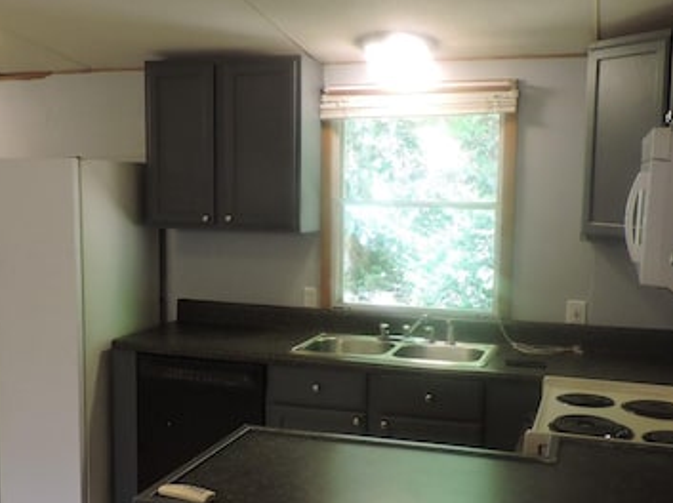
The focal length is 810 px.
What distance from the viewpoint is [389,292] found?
378 cm

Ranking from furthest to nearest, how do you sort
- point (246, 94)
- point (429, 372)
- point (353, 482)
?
1. point (246, 94)
2. point (429, 372)
3. point (353, 482)

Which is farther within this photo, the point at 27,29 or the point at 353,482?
the point at 27,29

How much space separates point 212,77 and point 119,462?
5.78 ft

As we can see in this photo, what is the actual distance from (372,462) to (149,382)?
70.3 inches

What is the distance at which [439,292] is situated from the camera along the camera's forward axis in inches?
146

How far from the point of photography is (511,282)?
3.57m

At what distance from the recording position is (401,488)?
1.71 metres

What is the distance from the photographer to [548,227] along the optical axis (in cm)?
351

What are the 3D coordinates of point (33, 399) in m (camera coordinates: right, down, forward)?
(-1.29, 0.63, 3.37)

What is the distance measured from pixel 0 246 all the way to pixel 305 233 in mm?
1333

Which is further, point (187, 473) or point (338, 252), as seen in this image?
point (338, 252)

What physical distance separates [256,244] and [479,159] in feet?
3.71

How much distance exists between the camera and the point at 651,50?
2844mm

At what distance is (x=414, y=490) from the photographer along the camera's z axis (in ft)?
5.57

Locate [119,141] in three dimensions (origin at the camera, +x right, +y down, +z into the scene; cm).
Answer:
(-110, -55, 408)

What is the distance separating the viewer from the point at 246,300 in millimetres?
3957

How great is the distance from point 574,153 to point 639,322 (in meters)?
0.76

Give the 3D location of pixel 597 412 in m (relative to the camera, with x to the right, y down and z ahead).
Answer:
(0.80, 0.49, 2.48)

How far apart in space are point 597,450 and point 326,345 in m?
1.69

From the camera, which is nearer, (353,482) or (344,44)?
(353,482)

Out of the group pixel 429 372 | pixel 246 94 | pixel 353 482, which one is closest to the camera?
pixel 353 482

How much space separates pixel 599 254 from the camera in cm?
342
